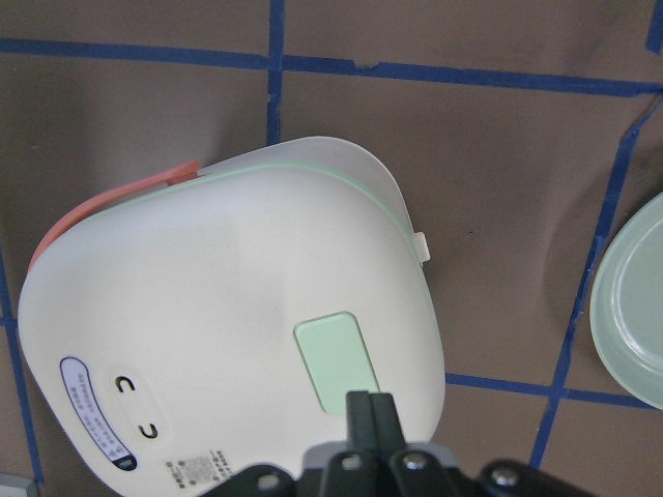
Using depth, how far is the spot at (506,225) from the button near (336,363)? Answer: Somewhere around 21.1 cm.
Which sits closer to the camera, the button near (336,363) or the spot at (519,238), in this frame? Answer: The closer one is the button near (336,363).
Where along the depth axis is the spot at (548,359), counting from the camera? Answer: About 38.3 cm.
